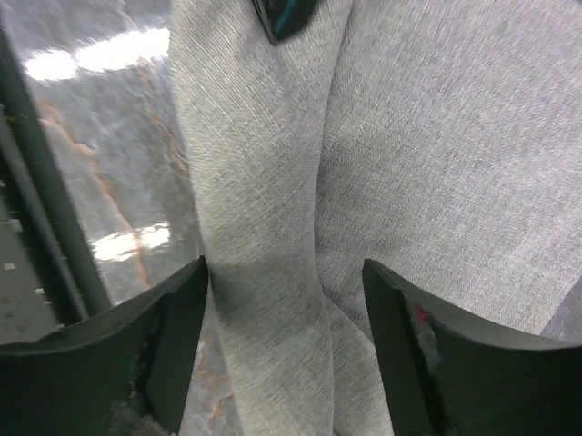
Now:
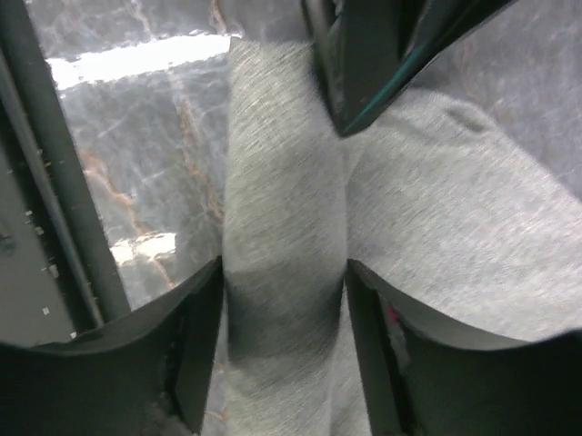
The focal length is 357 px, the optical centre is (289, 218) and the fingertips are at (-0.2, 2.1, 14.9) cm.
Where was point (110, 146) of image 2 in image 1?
[67, 94]
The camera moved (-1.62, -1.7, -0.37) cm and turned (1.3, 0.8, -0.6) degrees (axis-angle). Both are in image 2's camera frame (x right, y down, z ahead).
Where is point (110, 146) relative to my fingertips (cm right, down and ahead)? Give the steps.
Same point in image 1: (67, 94)
Lens distortion: small
With the camera's turn undone = (67, 94) rotated by (-1.3, -0.8, 0.6) degrees = (63, 100)
Parallax in x = 63 − 110 = -47 px
Pixels from centre = 63 − 289 = -226 px
Depth = (focal length × move right − pixels from centre × move ahead) / parallax = (357 × (-1.62) − (-226) × (-0.37)) / (-47) = (-578.34 − 83.62) / (-47) = -661.96 / (-47) = 14.1 cm
Right of the camera = (x − centre x) × depth / focal length = (110 − 289) × 14.1 / 357 = -7.1 cm
Down from the camera = (y − centre y) × depth / focal length = (146 − 218) × 14.1 / 357 = -2.8 cm
Offset = (right, down, depth) − fingertips = (-7.1, -2.8, 14.1) − (-0.2, 2.1, 14.9) = (-6.9, -4.9, -0.8) cm
Is that point where the fingertips would close? no
